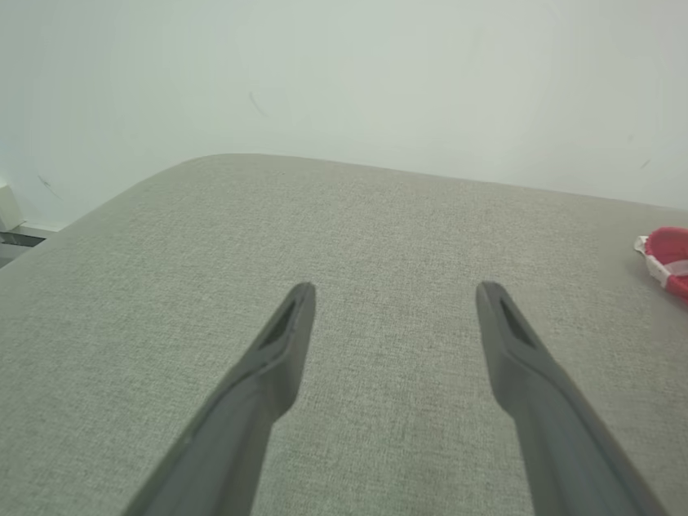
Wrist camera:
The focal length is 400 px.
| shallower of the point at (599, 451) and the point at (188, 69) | The point at (599, 451). |
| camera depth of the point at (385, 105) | 23.0 inches. |
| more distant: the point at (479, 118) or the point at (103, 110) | The point at (103, 110). |
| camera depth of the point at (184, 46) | 24.4 inches. |
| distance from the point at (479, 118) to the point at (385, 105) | 5.4 inches. |
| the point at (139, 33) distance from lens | 24.7 inches. |
